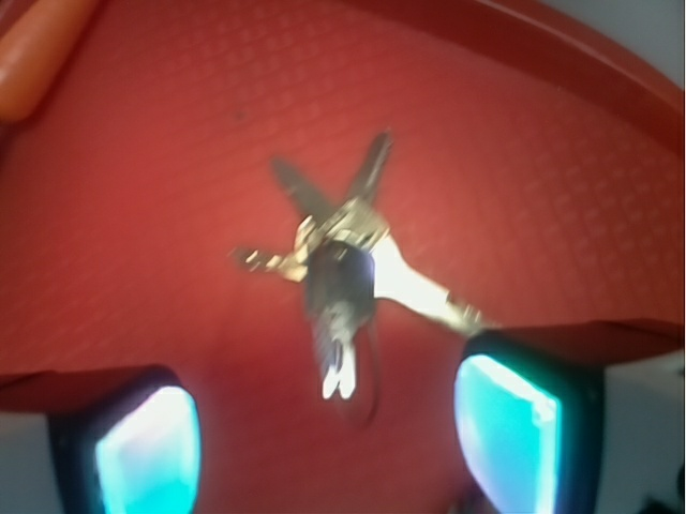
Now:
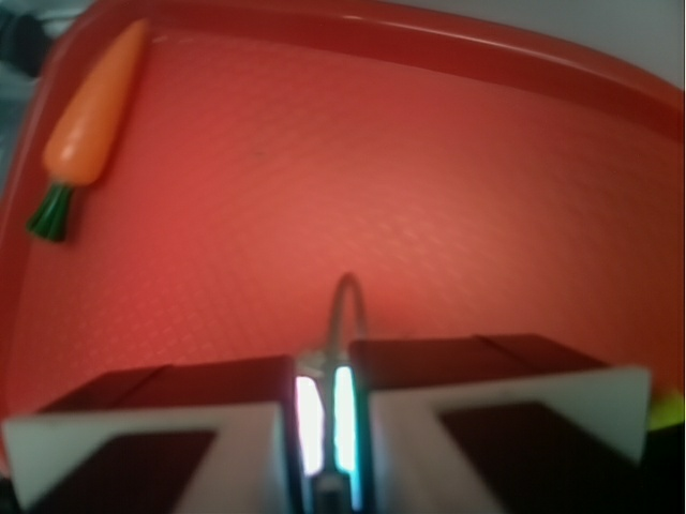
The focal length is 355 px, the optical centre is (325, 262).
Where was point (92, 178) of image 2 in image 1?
[24, 113]
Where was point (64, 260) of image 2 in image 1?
out of view
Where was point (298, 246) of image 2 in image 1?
[271, 239]
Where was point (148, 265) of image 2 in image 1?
[72, 234]
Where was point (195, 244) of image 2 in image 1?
[137, 216]
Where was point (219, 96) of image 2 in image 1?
[200, 36]
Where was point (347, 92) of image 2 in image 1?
[363, 56]
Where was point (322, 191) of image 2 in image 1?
[313, 172]
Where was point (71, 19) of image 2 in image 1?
out of view
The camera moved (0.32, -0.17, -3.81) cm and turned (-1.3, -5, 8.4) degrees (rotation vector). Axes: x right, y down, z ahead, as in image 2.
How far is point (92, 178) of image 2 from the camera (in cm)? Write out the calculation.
Match in image 1: (24, 113)
Lens distortion: too large to triangulate
Depth by eye ≈ 17.6 cm
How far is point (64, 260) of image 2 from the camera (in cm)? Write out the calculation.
Match in image 1: out of view, so can't triangulate
Depth by eye ≈ 18.8 cm
